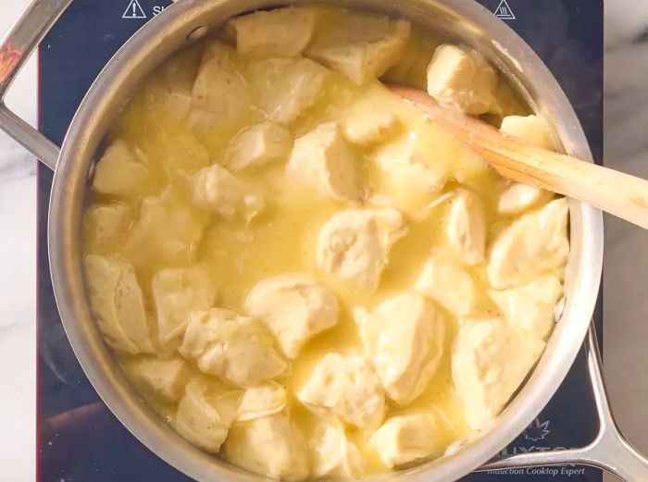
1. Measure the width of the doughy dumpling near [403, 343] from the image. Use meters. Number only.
0.036
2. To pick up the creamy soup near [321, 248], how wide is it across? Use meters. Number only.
0.225
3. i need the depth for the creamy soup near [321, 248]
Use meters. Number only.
0.563
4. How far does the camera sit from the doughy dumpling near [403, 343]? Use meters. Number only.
0.554
